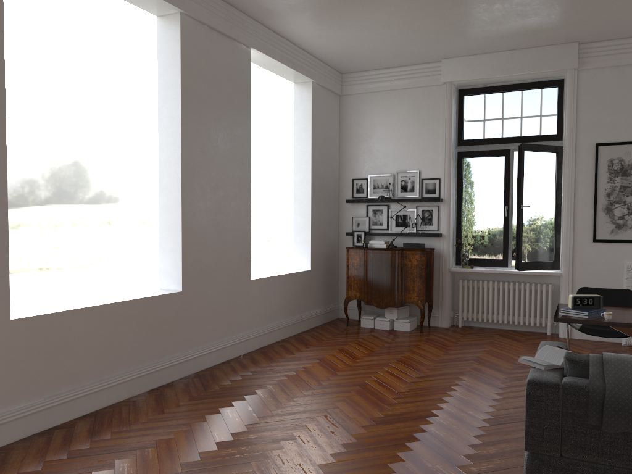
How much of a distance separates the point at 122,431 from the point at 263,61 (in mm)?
4855

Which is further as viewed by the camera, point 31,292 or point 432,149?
point 31,292

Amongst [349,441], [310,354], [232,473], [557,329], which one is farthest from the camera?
[557,329]

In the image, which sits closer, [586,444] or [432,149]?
[586,444]

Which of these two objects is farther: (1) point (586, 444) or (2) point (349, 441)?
(2) point (349, 441)

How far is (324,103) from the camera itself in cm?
843

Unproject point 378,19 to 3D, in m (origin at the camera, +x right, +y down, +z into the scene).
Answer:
(0.74, -2.73, 6.50)

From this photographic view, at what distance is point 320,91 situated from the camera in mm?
8274

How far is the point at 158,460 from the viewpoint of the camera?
11.9ft

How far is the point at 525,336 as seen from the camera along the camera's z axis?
7.66 metres

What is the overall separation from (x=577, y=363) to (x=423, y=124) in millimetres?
5643

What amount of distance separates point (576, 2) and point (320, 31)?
296cm

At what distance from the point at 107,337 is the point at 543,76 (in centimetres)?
664

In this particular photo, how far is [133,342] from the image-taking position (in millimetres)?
4956

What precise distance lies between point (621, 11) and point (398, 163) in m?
3.47

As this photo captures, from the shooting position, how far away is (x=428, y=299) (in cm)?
805

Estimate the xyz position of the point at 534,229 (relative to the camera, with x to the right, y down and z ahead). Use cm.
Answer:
(305, -27, 764)

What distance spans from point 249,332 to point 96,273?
16.1m

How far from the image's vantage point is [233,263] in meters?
6.34

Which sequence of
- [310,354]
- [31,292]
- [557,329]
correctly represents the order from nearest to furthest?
[310,354], [557,329], [31,292]

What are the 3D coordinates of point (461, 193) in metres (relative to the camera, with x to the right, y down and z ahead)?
(2.23, -0.85, 8.39)

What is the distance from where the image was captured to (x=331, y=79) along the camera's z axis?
28.0 ft

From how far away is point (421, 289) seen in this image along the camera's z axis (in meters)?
7.81
